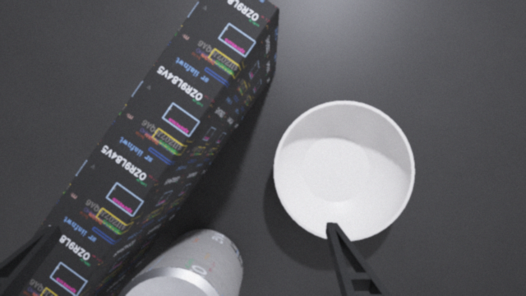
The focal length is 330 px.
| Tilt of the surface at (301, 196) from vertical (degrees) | 54 |
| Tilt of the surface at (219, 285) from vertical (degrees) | 0 |
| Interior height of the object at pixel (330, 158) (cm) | 3.3 |
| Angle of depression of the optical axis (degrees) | 88 |
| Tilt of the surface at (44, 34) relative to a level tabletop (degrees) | 0 |
